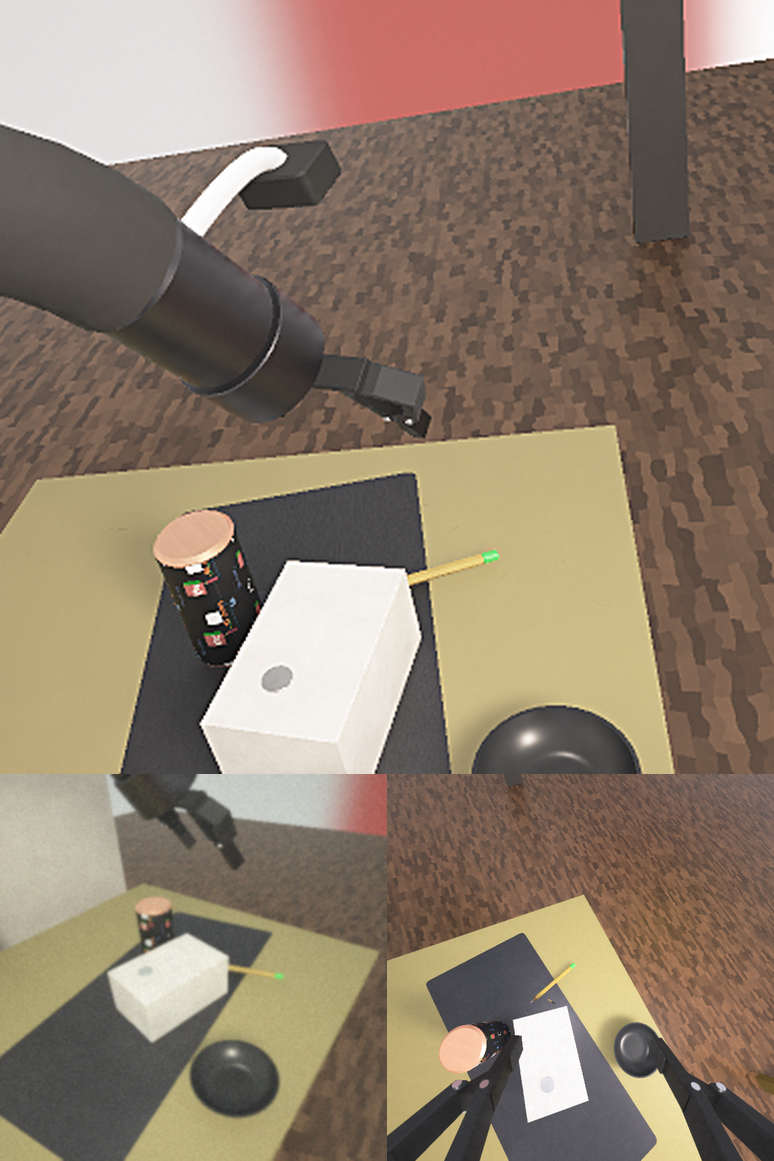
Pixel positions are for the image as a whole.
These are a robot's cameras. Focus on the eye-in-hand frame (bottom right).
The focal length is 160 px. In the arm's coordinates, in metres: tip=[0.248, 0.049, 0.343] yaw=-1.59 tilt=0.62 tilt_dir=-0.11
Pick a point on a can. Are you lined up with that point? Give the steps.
Can: at (472, 1045)
Spot straight below the gripper: (572, 1022)
Offset right in the picture ≈ -0.156 m
Offset up in the picture ≈ -0.026 m
Picture right, in the arm's axes = (cos(yaw), sin(yaw)) = (cos(-1.59), sin(-1.59)) = (-0.019, -1.000)
Picture up, in the arm's axes = (-sin(yaw), cos(yaw)) = (1.000, -0.019)
Move = offset right · picture right + offset up · picture up = -0.156 · (-0.019, -1.000) + (-0.026) · (1.000, -0.019) = (-0.023, 0.156) m
New position = tip + move = (0.248, 0.049) + (-0.023, 0.156) = (0.225, 0.205) m
Distance to move = √((-0.023)² + 0.156²) = 0.158 m
Lined up (within 0.02 m)? 0.158 ≥ 0.02, so no
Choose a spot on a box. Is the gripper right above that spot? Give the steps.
Box: at (550, 1061)
Spot straight below the gripper: (572, 1022)
Offset right in the picture ≈ -0.040 m
Offset up in the picture ≈ -0.060 m
Picture right, in the arm's axes = (cos(yaw), sin(yaw)) = (cos(-1.59), sin(-1.59)) = (-0.019, -1.000)
Picture up, in the arm's axes = (-sin(yaw), cos(yaw)) = (1.000, -0.019)
Move = offset right · picture right + offset up · picture up = -0.040 · (-0.019, -1.000) + (-0.060) · (1.000, -0.019) = (-0.059, 0.041) m
New position = tip + move = (0.248, 0.049) + (-0.059, 0.041) = (0.189, 0.090) m
Distance to move = √((-0.059)² + 0.041²) = 0.072 m
Lined up (within 0.02 m)? 0.072 ≥ 0.02, so no
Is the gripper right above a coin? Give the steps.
Coin: at (547, 1085)
Spot straight below the gripper: (572, 1022)
Offset right in the picture ≈ -0.043 m
Offset up in the picture ≈ -0.095 m
Picture right, in the arm's axes = (cos(yaw), sin(yaw)) = (cos(-1.59), sin(-1.59)) = (-0.019, -1.000)
Picture up, in the arm's axes = (-sin(yaw), cos(yaw)) = (1.000, -0.019)
Move = offset right · picture right + offset up · picture up = -0.043 · (-0.019, -1.000) + (-0.095) · (1.000, -0.019) = (-0.094, 0.045) m
New position = tip + move = (0.248, 0.049) + (-0.094, 0.045) = (0.154, 0.094) m
Distance to move = √((-0.094)² + 0.045²) = 0.104 m
Lined up (within 0.02 m)? 0.104 ≥ 0.02, so no
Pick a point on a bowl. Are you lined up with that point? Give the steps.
Bowl: at (635, 1050)
Spot straight below the gripper: (572, 1022)
Offset right in the picture ≈ 0.147 m
Offset up in the picture ≈ -0.057 m
Picture right, in the arm's axes = (cos(yaw), sin(yaw)) = (cos(-1.59), sin(-1.59)) = (-0.019, -1.000)
Picture up, in the arm's axes = (-sin(yaw), cos(yaw)) = (1.000, -0.019)
Move = offset right · picture right + offset up · picture up = 0.147 · (-0.019, -1.000) + (-0.057) · (1.000, -0.019) = (-0.060, -0.146) m
New position = tip + move = (0.248, 0.049) + (-0.060, -0.146) = (0.188, -0.097) m
Distance to move = √((-0.060)² + (-0.146)²) = 0.158 m
Lined up (within 0.02 m)? 0.158 ≥ 0.02, so no
